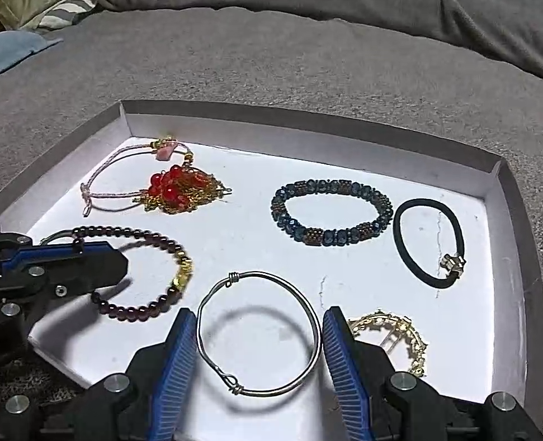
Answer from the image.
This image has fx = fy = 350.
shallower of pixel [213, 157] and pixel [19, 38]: pixel [213, 157]
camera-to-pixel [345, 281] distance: 16 cm
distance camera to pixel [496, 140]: 26 cm
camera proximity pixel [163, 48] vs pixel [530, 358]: pixel [530, 358]
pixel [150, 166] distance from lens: 24 cm
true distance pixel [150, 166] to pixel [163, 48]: 32 cm
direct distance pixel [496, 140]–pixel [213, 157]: 25 cm
